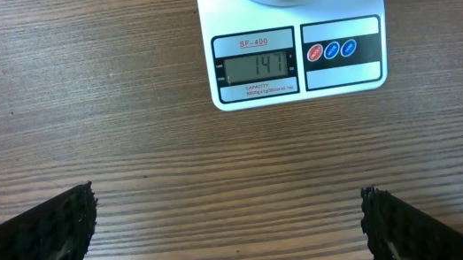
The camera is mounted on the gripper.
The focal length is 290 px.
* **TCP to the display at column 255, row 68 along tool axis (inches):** 6.1
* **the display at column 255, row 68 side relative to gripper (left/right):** right
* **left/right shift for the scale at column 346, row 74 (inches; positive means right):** +3.7
